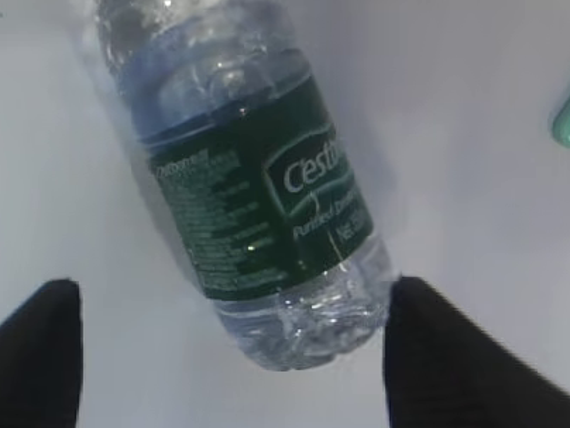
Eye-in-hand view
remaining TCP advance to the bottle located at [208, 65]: 9.5 cm
